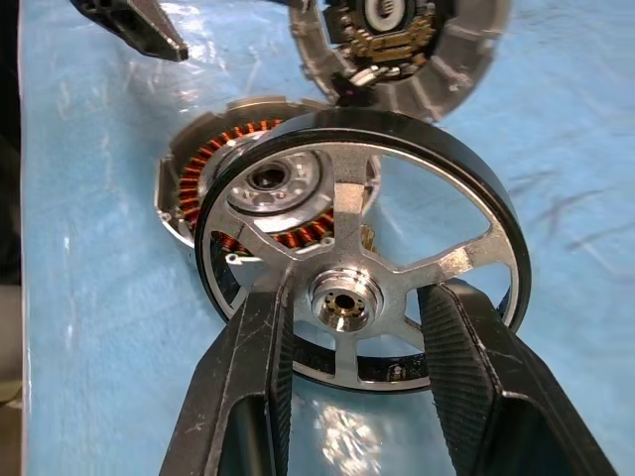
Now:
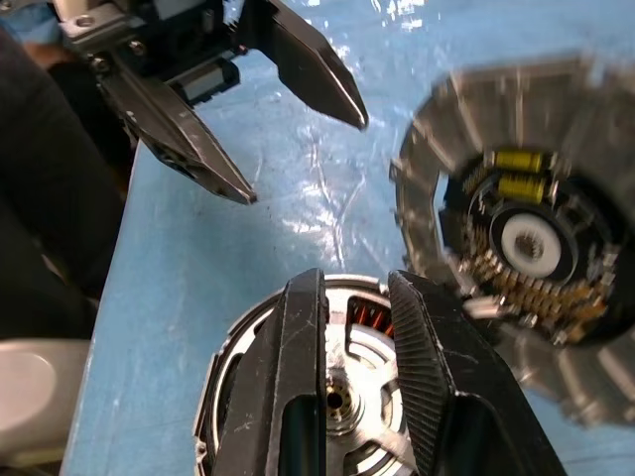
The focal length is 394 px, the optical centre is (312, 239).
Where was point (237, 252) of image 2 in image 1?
[156, 126]
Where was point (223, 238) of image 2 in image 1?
[139, 118]
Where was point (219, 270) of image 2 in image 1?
[142, 141]
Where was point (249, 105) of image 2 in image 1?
hidden
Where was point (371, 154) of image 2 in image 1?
[263, 48]
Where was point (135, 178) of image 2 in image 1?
[28, 84]
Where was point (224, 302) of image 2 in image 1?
[153, 162]
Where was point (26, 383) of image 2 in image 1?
out of view
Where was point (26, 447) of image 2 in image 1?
out of view
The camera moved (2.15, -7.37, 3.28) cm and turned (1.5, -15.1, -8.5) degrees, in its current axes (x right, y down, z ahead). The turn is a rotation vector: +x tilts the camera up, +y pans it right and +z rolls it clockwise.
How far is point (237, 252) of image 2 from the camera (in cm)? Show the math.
Match in image 1: (156, 126)
Lens distortion: small
Corrected for the turn = (156, 126) rotated by (-1.5, 15.1, 8.5) degrees = (283, 130)
Disparity in y = 130 - 252 = -122 px
Pixels from centre = 130 - 239 = -109 px
Depth = (focal length * move down - pixels from centre * move ahead) / disparity = (394 * (-7.37) - (-109) * 3.28) / (-122) = (-2903.78 - (-357.52)) / (-122) = -2546.26 / (-122) = 20.9 cm
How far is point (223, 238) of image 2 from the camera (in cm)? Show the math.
Match in image 1: (139, 118)
Lens distortion: small
Corrected for the turn = (139, 118) rotated by (-1.5, 15.1, 8.5) degrees = (270, 122)
Disparity in y = 122 - 238 = -116 px
Pixels from centre = 122 - 239 = -117 px
Depth = (focal length * move down - pixels from centre * move ahead) / disparity = (394 * (-7.37) - (-117) * 3.28) / (-116) = (-2903.78 - (-383.76)) / (-116) = -2520.02 / (-116) = 21.7 cm
